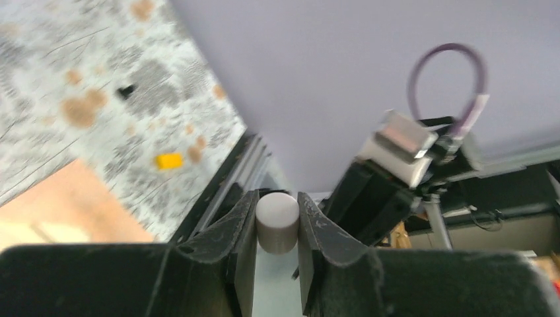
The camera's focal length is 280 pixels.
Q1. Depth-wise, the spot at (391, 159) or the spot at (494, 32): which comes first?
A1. Going with the spot at (391, 159).

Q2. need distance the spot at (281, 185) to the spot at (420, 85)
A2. Somewhere around 46.9cm.

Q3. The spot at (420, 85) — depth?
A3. Roughly 67.2cm from the viewpoint.

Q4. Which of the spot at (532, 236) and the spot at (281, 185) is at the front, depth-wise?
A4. The spot at (281, 185) is the nearer one.

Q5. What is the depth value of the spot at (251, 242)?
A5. Estimated at 10.8cm.

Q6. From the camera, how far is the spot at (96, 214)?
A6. 38.2cm, roughly.

